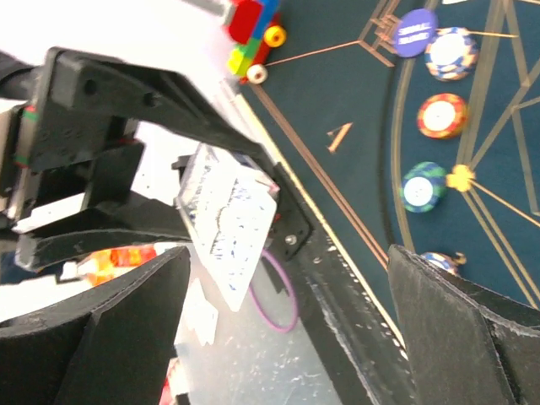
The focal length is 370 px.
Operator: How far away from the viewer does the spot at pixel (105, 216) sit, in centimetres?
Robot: Close to 23.4 centimetres.
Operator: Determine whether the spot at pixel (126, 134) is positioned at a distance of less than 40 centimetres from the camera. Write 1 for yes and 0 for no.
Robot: 1
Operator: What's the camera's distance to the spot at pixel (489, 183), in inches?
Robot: Somewhere near 11.7 inches.
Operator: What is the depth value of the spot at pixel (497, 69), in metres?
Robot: 0.299 metres.
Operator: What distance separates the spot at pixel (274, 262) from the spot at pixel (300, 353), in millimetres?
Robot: roughly 130 millimetres
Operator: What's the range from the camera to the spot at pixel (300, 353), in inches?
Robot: Maybe 18.8 inches.
